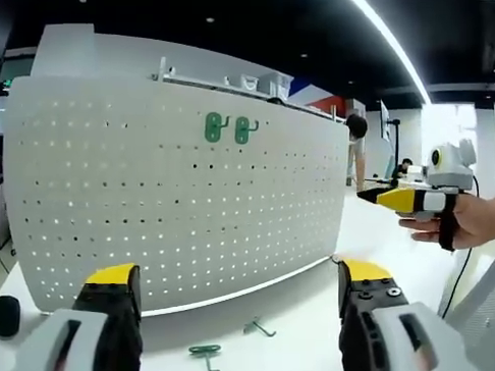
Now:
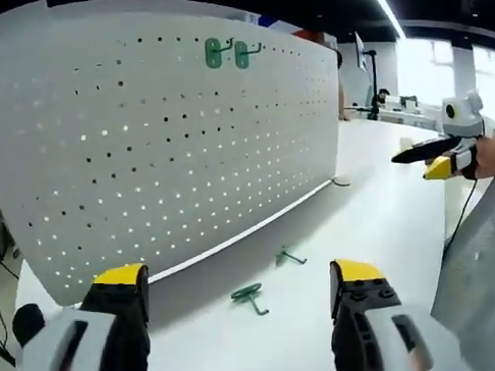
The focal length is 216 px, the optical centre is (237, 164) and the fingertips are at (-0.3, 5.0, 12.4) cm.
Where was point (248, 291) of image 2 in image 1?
[206, 349]
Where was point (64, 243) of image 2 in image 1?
[55, 262]
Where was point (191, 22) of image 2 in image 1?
[197, 95]
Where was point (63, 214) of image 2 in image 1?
[59, 239]
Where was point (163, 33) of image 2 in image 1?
[169, 103]
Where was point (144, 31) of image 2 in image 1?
[153, 98]
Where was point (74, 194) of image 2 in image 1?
[72, 226]
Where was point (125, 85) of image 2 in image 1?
[131, 145]
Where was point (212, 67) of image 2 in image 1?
[210, 141]
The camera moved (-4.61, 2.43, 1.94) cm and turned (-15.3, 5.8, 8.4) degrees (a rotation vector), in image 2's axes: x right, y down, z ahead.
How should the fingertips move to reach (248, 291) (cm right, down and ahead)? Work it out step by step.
Match in image 1: (206, 349)
Lens distortion: large, but it mostly cancels out here
With the camera's turn undone = (206, 349) rotated by (15.3, -5.8, -8.4) degrees = (210, 271)
Parallax in x = 210 - 248 = -38 px
Pixels from centre = 210 - 237 = -27 px
Depth = (focal length * move right - pixels from centre * move ahead) / parallax = (216 * (-4.61) - (-27) * 1.94) / (-38) = (-995.76 - (-52.38)) / (-38) = -943.38 / (-38) = 24.8 cm
Right of the camera ≈ 1.5 cm
Down from the camera ≈ 16.6 cm
From the fingertips = (right, down, depth) - fingertips = (1.5, 16.6, 24.8) - (-0.3, 5.0, 12.4) = (1.8, 11.6, 12.4) cm
Is that point where the fingertips would close? no
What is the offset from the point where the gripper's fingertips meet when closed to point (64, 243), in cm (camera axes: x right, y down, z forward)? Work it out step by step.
Match in image 1: (55, 262)
Lens distortion: too large to triangulate
Depth ≈ 18.9 cm
Right of the camera ≈ -21.3 cm
Down from the camera ≈ 9.6 cm
From the fingertips = (right, down, depth) - fingertips = (-21.3, 9.6, 18.9) - (-0.3, 5.0, 12.4) = (-21.0, 4.6, 6.5) cm
Is that point where the fingertips would close? no
